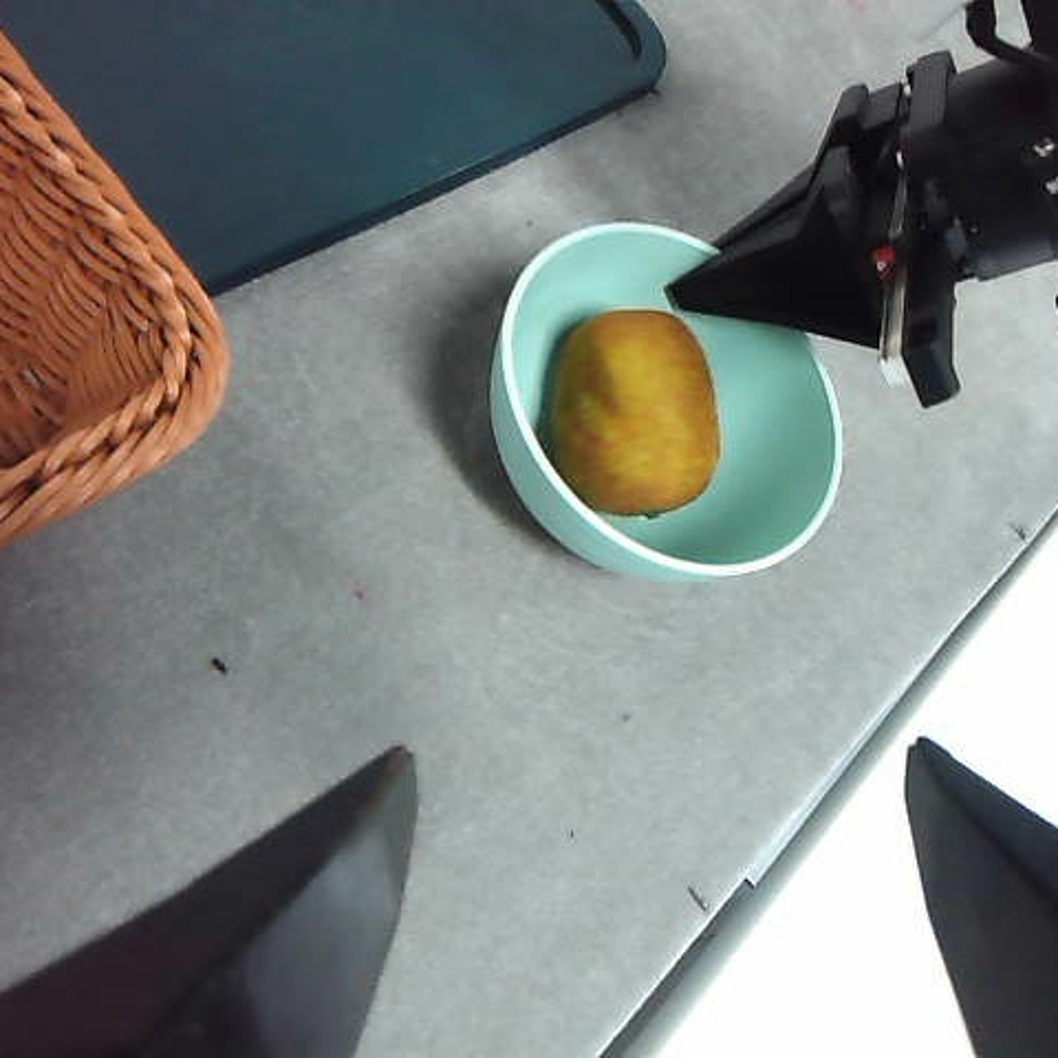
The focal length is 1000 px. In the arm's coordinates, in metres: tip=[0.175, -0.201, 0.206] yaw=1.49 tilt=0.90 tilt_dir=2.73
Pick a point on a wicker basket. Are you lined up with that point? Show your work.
Wicker basket: pixel (51, 311)
Where the gripper would land if lowered vertically: (413, 927)
Offset right in the image ≈ -0.117 m
Offset up in the image ≈ 0.144 m
Image right, in the arm's axes = (cos(yaw), sin(yaw)) = (cos(1.49), sin(1.49)) = (0.081, 0.997)
Image up, in the arm's axes = (-sin(yaw), cos(yaw)) = (-0.997, 0.081)
Move = offset right × image right + offset up × image up = -0.117 × (0.081, 0.997) + 0.144 × (-0.997, 0.081) = (-0.153, -0.105) m
Goal = tip + move = (0.175, -0.201) + (-0.153, -0.105) = (0.022, -0.306) m
Distance to move = √((-0.153)² + (-0.105)²) = 0.186 m
Lined up (within 0.02 m)? 0.186 ≥ 0.02, so no
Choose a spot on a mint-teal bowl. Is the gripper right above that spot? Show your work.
Mint-teal bowl: pixel (792, 472)
Where the gripper would land if lowered vertically: (413, 927)
Offset right in the image ≈ 0.102 m
Offset up in the image ≈ 0.141 m
Image right, in the arm's axes = (cos(yaw), sin(yaw)) = (cos(1.49), sin(1.49)) = (0.081, 0.997)
Image up, in the arm's axes = (-sin(yaw), cos(yaw)) = (-0.997, 0.081)
Move = offset right × image right + offset up × image up = 0.102 × (0.081, 0.997) + 0.141 × (-0.997, 0.081) = (-0.132, 0.113) m
Goal = tip + move = (0.175, -0.201) + (-0.132, 0.113) = (0.043, -0.088) m
Distance to move = √((-0.132)² + 0.113²) = 0.174 m
Lined up (within 0.02 m)? 0.174 ≥ 0.02, so no
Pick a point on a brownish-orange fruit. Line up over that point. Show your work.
Brownish-orange fruit: pixel (635, 415)
Where the gripper would land if lowered vertically: (413, 927)
Offset right in the image ≈ 0.044 m
Offset up in the image ≈ 0.147 m
Image right, in the arm's axes = (cos(yaw), sin(yaw)) = (cos(1.49), sin(1.49)) = (0.081, 0.997)
Image up, in the arm's axes = (-sin(yaw), cos(yaw)) = (-0.997, 0.081)
Move = offset right × image right + offset up × image up = 0.044 × (0.081, 0.997) + 0.147 × (-0.997, 0.081) = (-0.143, 0.056) m
Goal = tip + move = (0.175, -0.201) + (-0.143, 0.056) = (0.032, -0.145) m
Distance to move = √((-0.143)² + 0.056²) = 0.154 m
Lined up already (within 0.02 m)? 0.154 ≥ 0.02, so no
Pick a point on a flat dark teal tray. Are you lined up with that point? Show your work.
Flat dark teal tray: pixel (294, 109)
Where the gripper would land if lowered vertically: (413, 927)
Offset right in the image ≈ -0.073 m
Offset up in the image ≈ 0.261 m
Image right, in the arm's axes = (cos(yaw), sin(yaw)) = (cos(1.49), sin(1.49)) = (0.081, 0.997)
Image up, in the arm's axes = (-sin(yaw), cos(yaw)) = (-0.997, 0.081)
Move = offset right × image right + offset up × image up = -0.073 × (0.081, 0.997) + 0.261 × (-0.997, 0.081) = (-0.266, -0.052) m
Goal = tip + move = (0.175, -0.201) + (-0.266, -0.052) = (-0.091, -0.253) m
Distance to move = √((-0.266)² + (-0.052)²) = 0.271 m
Lined up (within 0.02 m)? 0.271 ≥ 0.02, so no
